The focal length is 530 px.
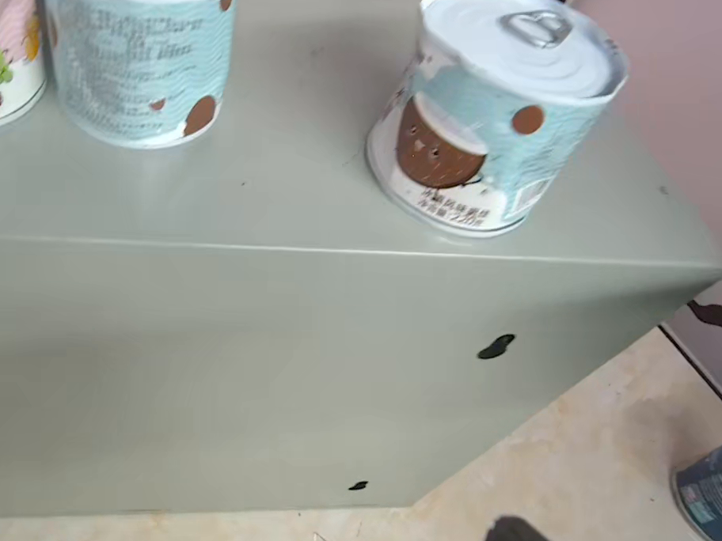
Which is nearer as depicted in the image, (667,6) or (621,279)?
(621,279)

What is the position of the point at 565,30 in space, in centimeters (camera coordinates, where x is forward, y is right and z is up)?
(22.2, 7.2, 8.4)

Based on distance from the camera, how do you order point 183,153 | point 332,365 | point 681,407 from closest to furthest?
point 183,153 → point 332,365 → point 681,407

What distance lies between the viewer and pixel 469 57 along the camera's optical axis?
0.625ft

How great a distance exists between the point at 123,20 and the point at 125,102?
31 millimetres

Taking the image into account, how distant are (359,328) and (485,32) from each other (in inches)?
4.87

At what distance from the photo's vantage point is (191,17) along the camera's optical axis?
0.175 m

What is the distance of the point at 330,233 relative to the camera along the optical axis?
21.0 cm

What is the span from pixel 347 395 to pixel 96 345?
5.68 inches

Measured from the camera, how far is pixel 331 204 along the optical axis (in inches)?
8.64

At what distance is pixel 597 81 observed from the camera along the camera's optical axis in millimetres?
204

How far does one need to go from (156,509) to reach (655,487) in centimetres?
50.8

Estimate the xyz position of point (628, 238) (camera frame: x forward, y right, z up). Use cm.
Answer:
(26.4, 10.9, 1.3)

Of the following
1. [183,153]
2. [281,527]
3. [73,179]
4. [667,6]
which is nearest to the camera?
[73,179]

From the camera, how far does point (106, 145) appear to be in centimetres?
19.7

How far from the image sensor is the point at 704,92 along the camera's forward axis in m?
0.772

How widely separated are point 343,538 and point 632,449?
13.52 inches

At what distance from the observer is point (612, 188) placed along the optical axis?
284 millimetres

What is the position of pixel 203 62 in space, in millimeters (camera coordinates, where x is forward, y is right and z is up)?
(194, -61, 75)

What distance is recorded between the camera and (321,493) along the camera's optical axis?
45.1 cm

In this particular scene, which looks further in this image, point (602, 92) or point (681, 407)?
point (681, 407)

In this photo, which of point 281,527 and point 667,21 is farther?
point 667,21

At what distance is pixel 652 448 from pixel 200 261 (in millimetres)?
627
